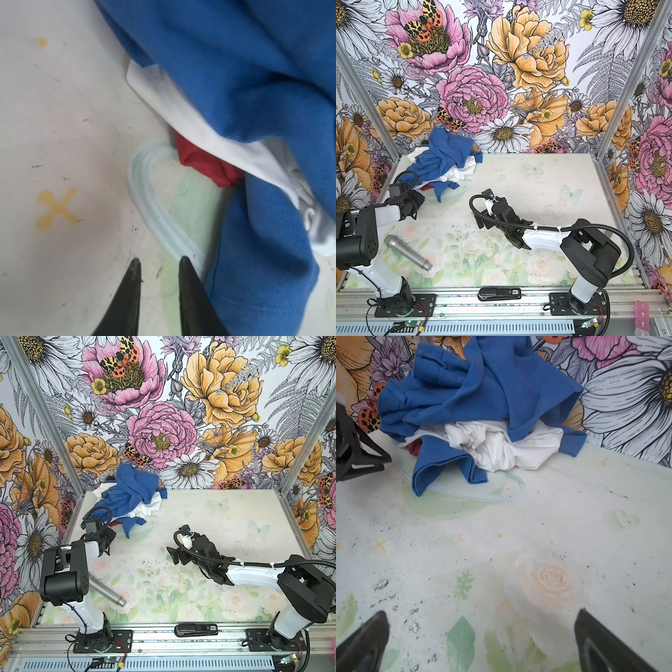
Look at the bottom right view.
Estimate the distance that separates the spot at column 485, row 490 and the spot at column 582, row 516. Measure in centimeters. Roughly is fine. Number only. 16
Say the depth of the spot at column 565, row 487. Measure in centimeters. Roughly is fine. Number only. 35
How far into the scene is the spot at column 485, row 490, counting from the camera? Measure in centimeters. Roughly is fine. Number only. 34
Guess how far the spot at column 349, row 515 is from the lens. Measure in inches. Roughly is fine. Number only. 11
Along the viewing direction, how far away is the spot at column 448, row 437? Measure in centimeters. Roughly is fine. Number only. 32
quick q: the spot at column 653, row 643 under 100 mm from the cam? No.
